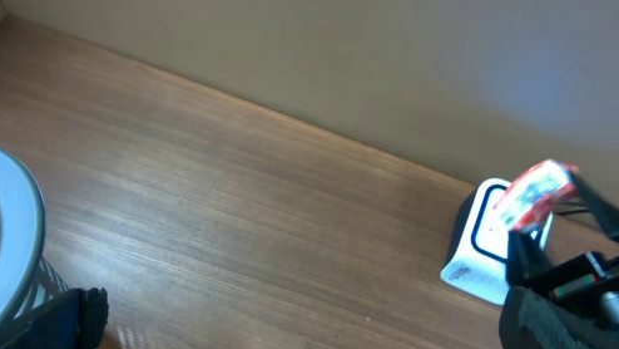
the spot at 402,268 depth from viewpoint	51 centimeters.
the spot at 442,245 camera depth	53 centimeters.
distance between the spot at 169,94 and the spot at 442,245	44 centimeters.
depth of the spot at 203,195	53 centimeters.
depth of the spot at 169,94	60 centimeters.
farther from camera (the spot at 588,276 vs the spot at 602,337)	The spot at 588,276.
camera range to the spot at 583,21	37 centimeters.
